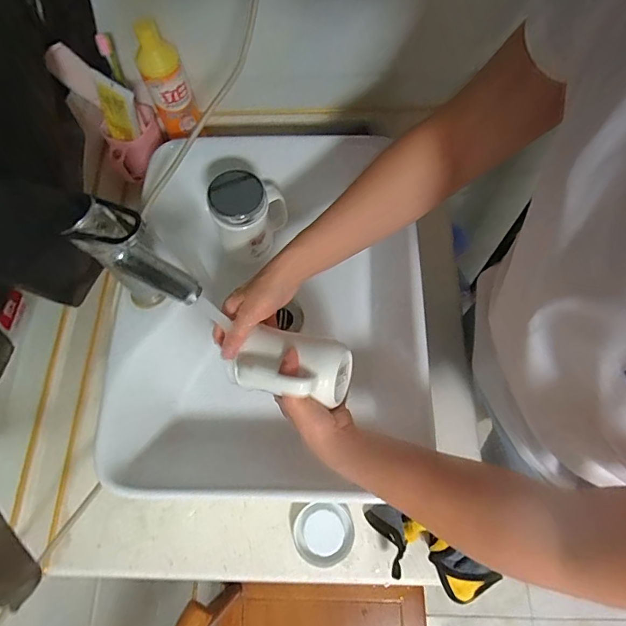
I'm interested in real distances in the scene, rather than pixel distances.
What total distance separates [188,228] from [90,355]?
24.0cm

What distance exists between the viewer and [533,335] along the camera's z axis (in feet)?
1.031

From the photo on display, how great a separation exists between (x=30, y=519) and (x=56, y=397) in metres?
0.151

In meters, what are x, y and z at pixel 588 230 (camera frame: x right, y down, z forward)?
(0.153, -0.046, 0.239)

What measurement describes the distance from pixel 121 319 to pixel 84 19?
39.3 cm

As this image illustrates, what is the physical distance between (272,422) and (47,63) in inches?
21.44

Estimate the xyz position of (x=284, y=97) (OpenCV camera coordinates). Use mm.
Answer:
(-46, -347, 693)

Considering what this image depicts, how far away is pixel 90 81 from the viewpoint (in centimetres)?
61.4

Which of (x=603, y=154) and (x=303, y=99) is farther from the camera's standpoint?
(x=303, y=99)

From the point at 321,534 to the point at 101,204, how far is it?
1.460 feet

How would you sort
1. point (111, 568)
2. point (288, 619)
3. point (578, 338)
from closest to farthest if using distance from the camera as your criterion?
1. point (578, 338)
2. point (111, 568)
3. point (288, 619)

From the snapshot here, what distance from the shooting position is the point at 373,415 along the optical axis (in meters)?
0.568

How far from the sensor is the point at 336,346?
46.8 centimetres

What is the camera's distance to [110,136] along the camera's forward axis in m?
0.687

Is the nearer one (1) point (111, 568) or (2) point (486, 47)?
(1) point (111, 568)

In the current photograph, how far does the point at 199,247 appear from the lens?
2.280 ft

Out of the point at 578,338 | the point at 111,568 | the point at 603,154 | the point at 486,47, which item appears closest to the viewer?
the point at 603,154

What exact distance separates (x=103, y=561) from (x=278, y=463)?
0.815 feet

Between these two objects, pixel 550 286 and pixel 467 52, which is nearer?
pixel 550 286

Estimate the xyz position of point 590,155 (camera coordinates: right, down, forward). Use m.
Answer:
(0.153, -0.086, 0.237)

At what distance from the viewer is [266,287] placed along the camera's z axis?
464 mm

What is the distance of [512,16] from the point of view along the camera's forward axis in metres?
0.588

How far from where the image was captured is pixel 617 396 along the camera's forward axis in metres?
0.245
